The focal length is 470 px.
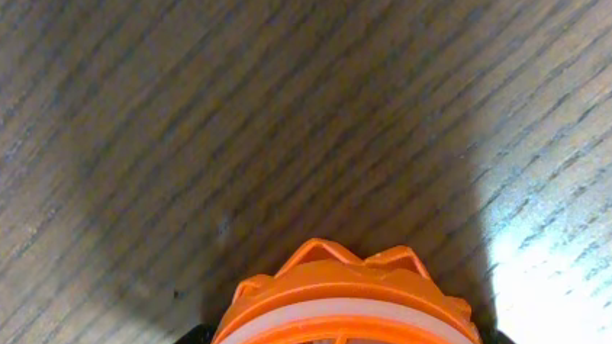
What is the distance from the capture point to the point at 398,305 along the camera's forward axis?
0.069 metres

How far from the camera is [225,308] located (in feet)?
0.300

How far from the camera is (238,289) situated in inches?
3.38

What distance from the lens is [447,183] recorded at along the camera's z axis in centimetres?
7.9

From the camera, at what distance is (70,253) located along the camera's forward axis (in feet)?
0.299

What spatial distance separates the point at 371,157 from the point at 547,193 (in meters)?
0.031

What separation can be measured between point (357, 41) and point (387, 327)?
0.141 feet

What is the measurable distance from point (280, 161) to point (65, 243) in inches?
1.73

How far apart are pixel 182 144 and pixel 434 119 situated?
0.138ft

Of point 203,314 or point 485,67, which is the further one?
point 203,314

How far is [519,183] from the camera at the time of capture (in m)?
0.078

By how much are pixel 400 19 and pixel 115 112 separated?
0.048 metres

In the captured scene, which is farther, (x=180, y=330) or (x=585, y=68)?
(x=180, y=330)

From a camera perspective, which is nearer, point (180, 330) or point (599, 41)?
point (599, 41)

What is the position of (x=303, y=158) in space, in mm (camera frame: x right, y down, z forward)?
(0, -2, 80)

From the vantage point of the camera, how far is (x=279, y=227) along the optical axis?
0.085 m

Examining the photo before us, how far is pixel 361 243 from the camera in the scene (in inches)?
3.31

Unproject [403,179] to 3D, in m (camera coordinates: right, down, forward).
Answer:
(0.017, 0.001, 0.080)

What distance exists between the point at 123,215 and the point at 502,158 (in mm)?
67

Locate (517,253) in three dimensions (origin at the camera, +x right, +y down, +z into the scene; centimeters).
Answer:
(3.9, 1.5, 8.2)

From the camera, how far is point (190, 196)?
0.085 meters
